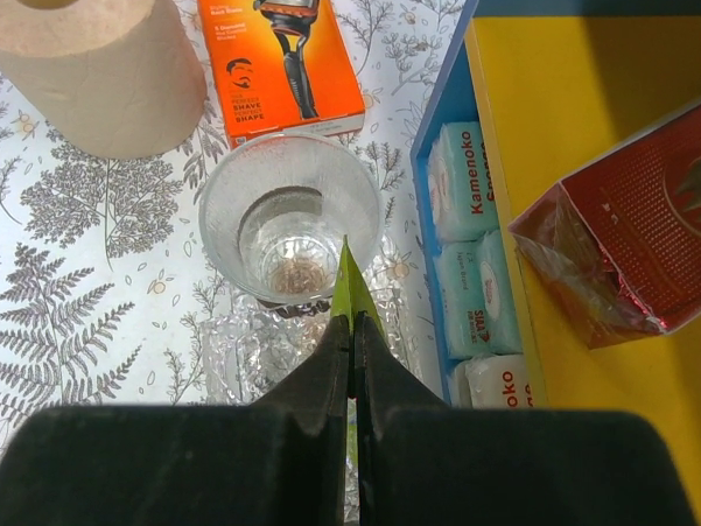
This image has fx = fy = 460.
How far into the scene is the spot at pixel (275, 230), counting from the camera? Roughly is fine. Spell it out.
two hundred eighty-seven millimetres

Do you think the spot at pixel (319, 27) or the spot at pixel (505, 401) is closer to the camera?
the spot at pixel (505, 401)

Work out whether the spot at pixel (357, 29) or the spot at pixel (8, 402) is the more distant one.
the spot at pixel (357, 29)

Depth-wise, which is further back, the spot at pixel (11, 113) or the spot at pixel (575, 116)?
the spot at pixel (11, 113)

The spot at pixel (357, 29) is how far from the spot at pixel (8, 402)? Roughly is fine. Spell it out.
three hundred sixty-five millimetres

